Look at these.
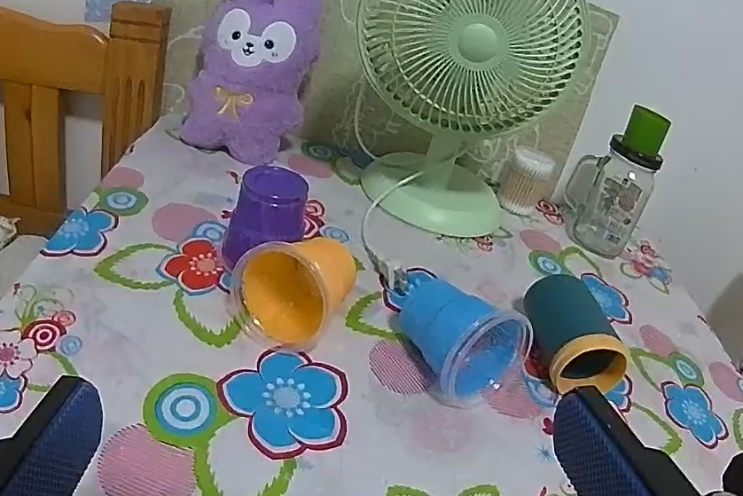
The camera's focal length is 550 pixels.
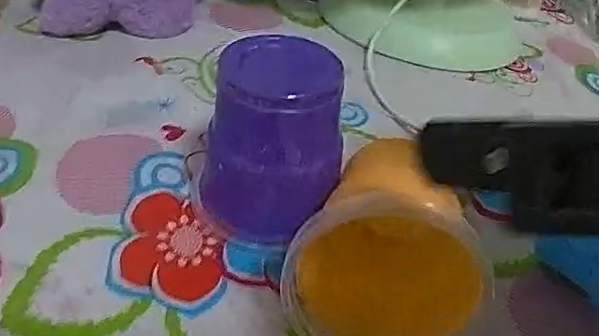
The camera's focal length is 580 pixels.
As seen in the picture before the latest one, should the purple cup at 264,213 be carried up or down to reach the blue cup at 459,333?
down
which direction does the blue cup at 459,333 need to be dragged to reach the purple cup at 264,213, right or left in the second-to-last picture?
left
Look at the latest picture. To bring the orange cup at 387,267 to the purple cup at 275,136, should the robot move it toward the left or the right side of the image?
left
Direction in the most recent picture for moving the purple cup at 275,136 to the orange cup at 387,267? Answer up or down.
down
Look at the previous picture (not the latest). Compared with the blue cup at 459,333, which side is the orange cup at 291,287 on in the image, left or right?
left
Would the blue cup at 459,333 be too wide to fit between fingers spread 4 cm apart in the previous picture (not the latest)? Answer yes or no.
Yes
